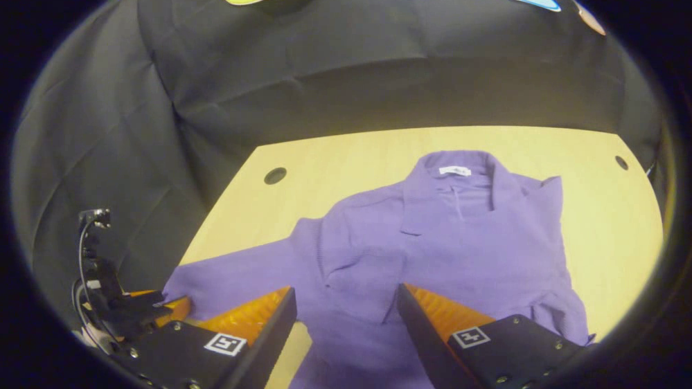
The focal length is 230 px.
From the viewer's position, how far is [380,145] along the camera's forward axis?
0.43 m

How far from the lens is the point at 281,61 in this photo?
38.5 cm

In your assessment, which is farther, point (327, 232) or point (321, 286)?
point (327, 232)

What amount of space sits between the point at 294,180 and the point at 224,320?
34.8 centimetres

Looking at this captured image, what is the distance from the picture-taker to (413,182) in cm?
29.7

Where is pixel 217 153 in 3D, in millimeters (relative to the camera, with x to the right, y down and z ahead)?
(-429, -155, 643)

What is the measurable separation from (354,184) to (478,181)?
20.2 cm

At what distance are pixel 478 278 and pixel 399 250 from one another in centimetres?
10.0

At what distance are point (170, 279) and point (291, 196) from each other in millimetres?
295

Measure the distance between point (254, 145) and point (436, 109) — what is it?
1.619 feet

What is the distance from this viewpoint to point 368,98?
1.394ft

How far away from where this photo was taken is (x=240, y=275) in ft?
0.91

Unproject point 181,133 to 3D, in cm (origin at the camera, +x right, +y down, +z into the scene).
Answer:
(-56.4, -23.4, 58.2)

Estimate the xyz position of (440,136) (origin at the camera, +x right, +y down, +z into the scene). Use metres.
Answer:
(0.196, -0.137, 0.416)

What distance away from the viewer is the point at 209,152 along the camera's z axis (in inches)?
25.33

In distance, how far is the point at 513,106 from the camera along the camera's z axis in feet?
1.16

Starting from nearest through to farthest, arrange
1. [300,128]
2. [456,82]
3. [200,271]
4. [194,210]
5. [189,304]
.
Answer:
[189,304]
[200,271]
[456,82]
[300,128]
[194,210]

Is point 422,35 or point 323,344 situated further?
point 422,35

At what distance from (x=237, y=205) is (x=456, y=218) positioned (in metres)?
0.38

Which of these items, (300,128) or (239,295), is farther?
(300,128)

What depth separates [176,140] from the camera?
1.867ft

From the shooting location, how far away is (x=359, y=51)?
346 mm

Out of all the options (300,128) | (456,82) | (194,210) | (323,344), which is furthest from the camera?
(194,210)
